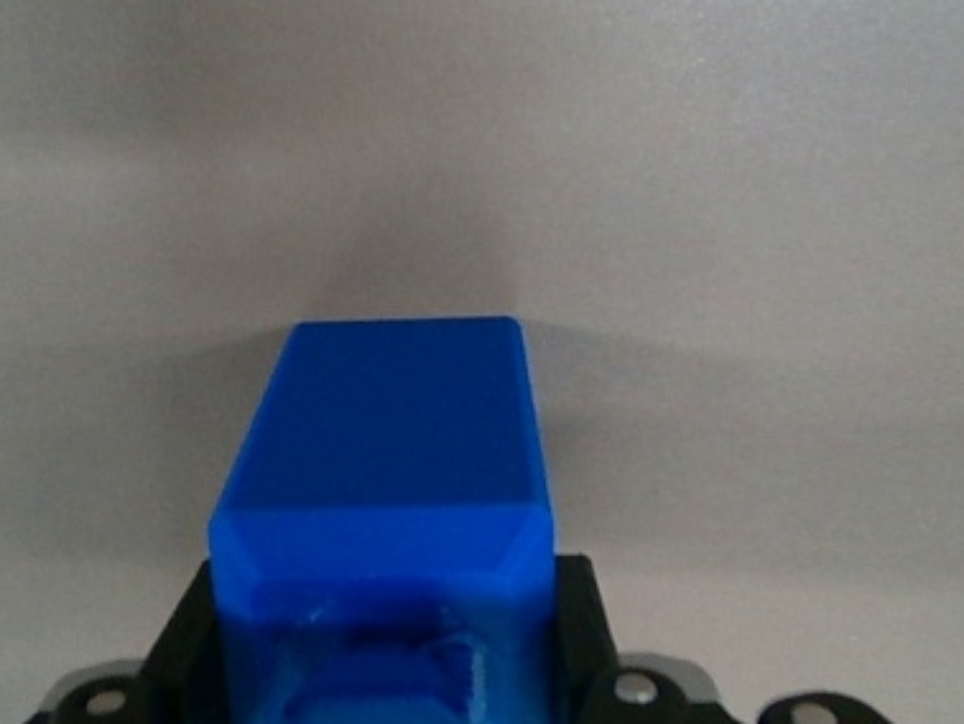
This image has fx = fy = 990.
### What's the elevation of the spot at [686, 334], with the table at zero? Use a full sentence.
The spot at [686, 334] is 0.0 inches above the table.

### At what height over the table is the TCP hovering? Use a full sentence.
To bring its tips level with the table, the hand must descend 1.8 inches.

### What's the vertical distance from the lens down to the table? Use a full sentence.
The camera is 7.0 inches above the table.

